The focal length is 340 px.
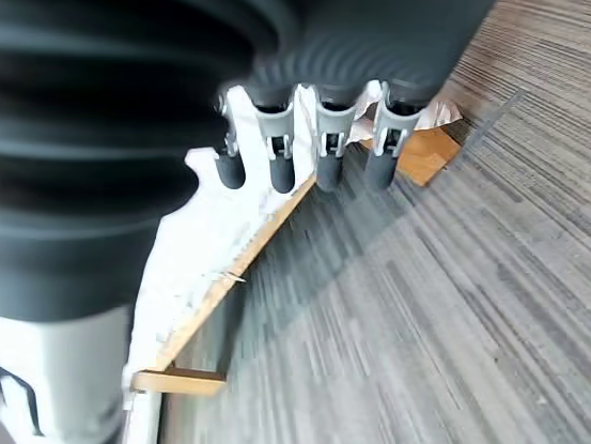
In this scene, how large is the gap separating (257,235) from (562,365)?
2.126ft

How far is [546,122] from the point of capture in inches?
26.86

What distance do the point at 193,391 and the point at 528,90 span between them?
57.09 inches

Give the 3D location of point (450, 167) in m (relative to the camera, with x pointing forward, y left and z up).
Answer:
(0.828, -0.375, 0.131)

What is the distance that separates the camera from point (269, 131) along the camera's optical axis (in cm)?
13.0

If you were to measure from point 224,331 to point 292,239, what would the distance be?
1.805 ft

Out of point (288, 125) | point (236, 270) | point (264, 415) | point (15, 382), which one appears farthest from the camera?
point (264, 415)

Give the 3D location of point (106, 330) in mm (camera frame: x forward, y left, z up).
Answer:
(78, 44, -25)

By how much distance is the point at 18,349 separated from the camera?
0.232 feet

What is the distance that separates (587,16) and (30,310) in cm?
99.2

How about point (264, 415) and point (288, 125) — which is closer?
point (288, 125)

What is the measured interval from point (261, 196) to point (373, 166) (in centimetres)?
62.5

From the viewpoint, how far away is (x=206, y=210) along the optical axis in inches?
30.16

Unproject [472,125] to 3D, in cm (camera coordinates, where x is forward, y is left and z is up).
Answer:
(82.1, -42.3, 22.9)

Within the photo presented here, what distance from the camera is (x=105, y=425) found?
0.10 metres

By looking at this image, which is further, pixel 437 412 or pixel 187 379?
pixel 187 379

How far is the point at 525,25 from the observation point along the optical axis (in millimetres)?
805

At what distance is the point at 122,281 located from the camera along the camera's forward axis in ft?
0.23

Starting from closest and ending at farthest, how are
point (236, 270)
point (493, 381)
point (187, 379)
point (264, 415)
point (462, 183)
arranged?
point (493, 381) < point (462, 183) < point (236, 270) < point (264, 415) < point (187, 379)

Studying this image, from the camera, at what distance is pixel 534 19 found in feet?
2.58

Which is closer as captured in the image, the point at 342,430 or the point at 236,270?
the point at 342,430

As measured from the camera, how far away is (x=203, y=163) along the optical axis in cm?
70.5

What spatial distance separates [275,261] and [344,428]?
2.217ft
